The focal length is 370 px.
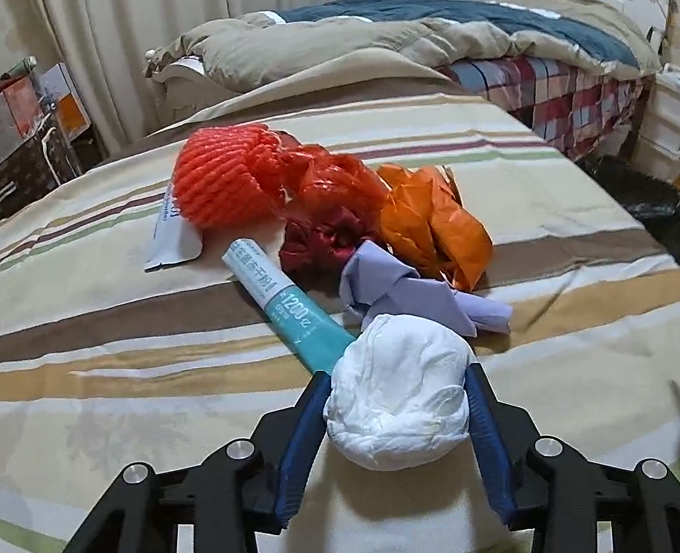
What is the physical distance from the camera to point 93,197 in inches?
12.36

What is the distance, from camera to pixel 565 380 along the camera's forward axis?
0.126m

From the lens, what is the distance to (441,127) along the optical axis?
0.297m

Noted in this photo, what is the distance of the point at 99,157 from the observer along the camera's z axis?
59.09 inches

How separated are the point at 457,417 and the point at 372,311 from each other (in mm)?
63

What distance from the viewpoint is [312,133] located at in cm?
31.4

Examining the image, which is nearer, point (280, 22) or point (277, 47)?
point (277, 47)

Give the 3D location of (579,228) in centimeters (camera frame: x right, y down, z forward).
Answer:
(14.2, -3.0, 18.6)

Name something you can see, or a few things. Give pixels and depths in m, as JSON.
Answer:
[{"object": "white wad", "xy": [401, 400], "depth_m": 0.102}, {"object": "striped cover", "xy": [91, 364], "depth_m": 0.166}]

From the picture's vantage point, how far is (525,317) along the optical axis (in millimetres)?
150

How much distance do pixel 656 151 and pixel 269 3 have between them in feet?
7.293

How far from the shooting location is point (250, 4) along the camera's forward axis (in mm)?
1595

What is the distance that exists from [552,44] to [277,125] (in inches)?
26.40

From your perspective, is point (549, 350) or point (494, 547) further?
point (549, 350)

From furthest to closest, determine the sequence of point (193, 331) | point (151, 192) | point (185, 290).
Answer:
point (151, 192) > point (185, 290) > point (193, 331)

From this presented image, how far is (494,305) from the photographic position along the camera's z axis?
14.0cm

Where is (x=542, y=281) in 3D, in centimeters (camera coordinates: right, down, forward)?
(10.0, 0.2, 16.3)

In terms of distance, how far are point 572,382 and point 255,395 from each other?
13.2 cm
